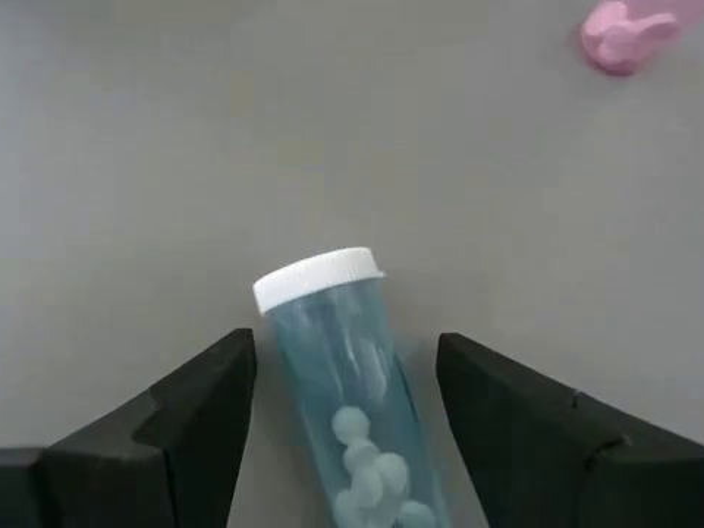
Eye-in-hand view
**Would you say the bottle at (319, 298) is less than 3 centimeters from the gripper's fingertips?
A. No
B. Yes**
B

